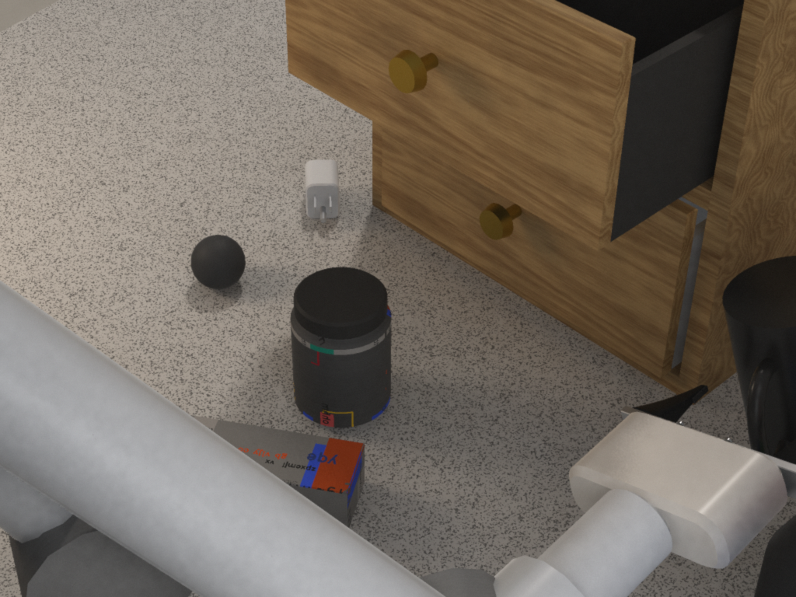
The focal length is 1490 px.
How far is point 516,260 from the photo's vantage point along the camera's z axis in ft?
3.723

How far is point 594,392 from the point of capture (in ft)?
3.563

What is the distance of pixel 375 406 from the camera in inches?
41.22

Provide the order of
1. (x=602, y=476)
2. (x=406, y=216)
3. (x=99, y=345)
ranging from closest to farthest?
1. (x=602, y=476)
2. (x=99, y=345)
3. (x=406, y=216)

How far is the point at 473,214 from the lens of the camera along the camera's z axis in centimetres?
115.0

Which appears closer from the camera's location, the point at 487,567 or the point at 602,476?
the point at 602,476

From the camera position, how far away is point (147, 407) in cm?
64.4

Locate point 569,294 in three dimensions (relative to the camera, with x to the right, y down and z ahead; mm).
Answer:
(127, -3, 1106)

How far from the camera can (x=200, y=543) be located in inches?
25.74

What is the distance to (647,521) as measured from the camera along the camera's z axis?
80.5 cm

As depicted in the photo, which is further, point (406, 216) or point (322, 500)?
point (406, 216)

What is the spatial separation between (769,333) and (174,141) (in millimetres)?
657

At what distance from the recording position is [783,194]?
1016 mm

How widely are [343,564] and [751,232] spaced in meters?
0.446

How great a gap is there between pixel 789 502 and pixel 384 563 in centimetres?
39.7

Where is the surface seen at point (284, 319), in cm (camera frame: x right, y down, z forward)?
(-8.8, 1.6, 114.8)

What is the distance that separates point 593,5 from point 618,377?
271 millimetres
